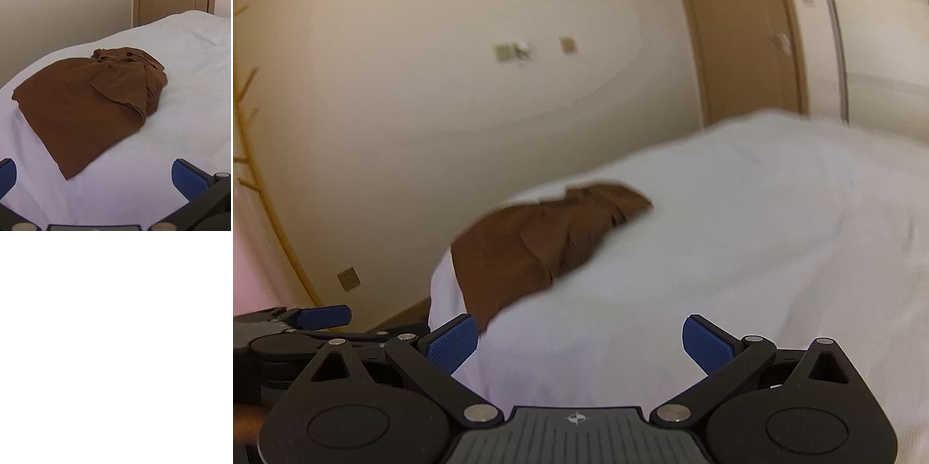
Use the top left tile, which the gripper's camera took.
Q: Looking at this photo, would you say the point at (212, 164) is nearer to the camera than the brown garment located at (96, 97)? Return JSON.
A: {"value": true}
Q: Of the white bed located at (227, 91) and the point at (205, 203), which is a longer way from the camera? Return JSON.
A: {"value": "white bed located at (227, 91)"}
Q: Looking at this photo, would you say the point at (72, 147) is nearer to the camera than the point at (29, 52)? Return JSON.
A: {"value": true}
